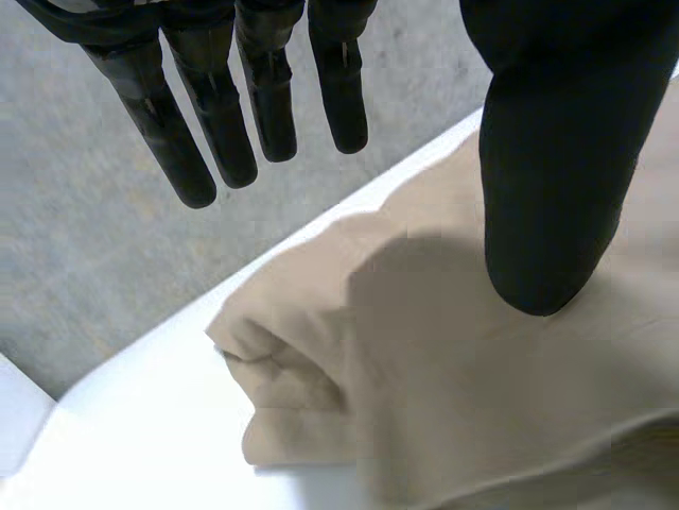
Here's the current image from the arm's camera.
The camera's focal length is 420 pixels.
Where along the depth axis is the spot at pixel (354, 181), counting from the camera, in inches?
25.9 in
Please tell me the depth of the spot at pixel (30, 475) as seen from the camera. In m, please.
0.422 m
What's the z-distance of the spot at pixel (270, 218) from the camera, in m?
0.629 m
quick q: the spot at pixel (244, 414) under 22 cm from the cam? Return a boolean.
false
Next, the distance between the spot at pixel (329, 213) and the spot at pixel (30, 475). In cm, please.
47.4 cm
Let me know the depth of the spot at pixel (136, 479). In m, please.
0.323 m
